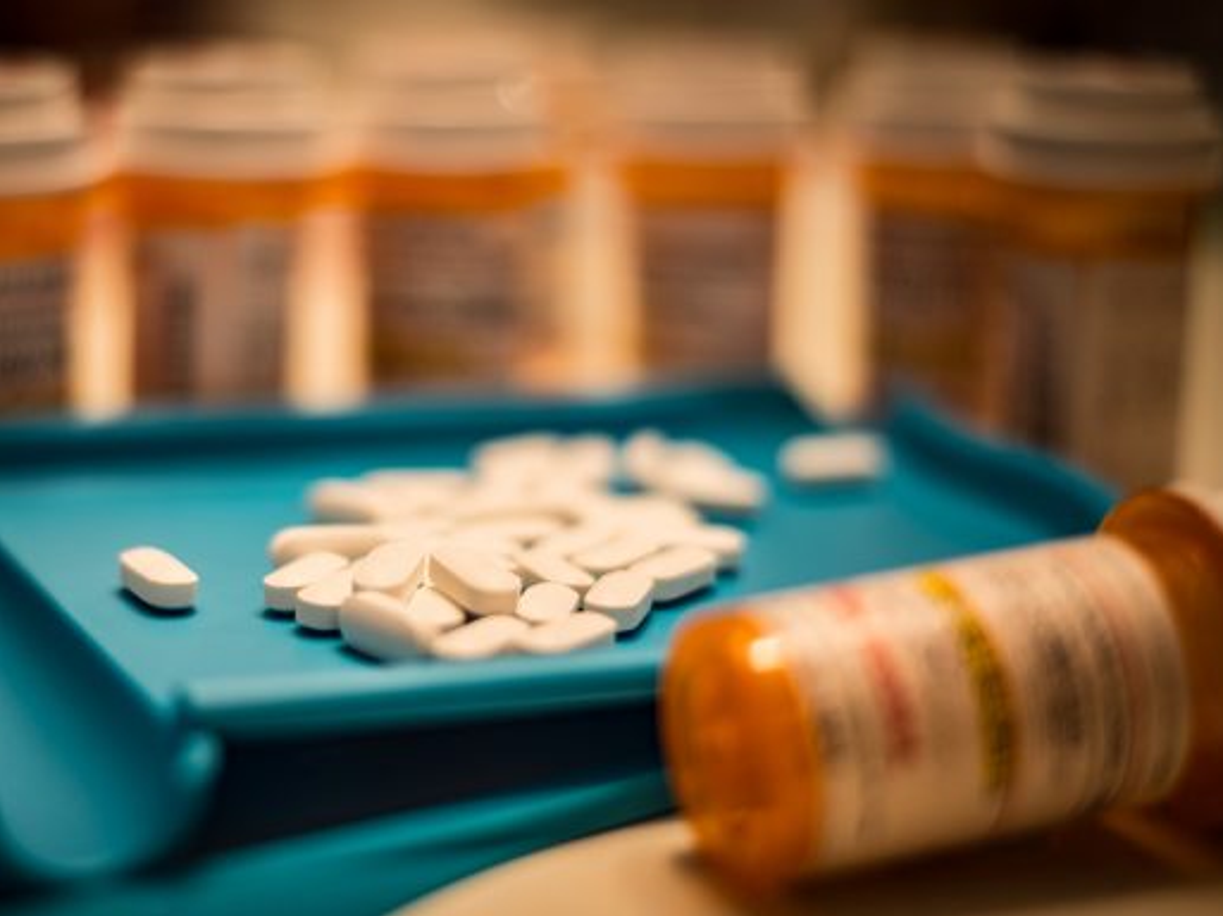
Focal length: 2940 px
**Question:** Would a 8 cm slot accommodate the blurred pill bottle in background @ (1100, 256) widthwise?
**Answer:** yes

**Question:** Would a 3.5 cm slot accommodate the prescription label @ (985, 695) widthwise?
**Answer:** no

**Question:** Estimate which is larger: the pile of white pills or the white bottle cap @ (1104, 127).
**Answer:** the pile of white pills

